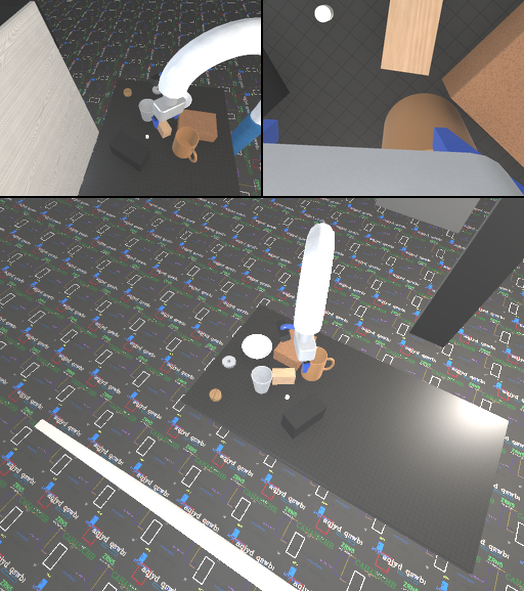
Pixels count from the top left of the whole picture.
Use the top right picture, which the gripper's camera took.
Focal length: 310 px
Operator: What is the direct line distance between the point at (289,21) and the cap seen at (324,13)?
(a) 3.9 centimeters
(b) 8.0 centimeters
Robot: (a) 3.9 centimeters
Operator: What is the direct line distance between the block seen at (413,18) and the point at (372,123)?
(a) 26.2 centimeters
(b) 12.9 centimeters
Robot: (b) 12.9 centimeters
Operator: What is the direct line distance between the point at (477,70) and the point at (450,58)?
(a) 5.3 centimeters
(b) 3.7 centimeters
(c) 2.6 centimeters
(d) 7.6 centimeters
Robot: (a) 5.3 centimeters
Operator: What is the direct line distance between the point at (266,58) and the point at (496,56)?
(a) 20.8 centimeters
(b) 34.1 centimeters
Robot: (a) 20.8 centimeters
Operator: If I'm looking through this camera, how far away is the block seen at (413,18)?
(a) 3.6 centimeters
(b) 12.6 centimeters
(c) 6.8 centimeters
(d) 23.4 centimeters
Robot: (d) 23.4 centimeters
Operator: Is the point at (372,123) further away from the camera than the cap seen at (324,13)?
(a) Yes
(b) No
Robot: (a) Yes
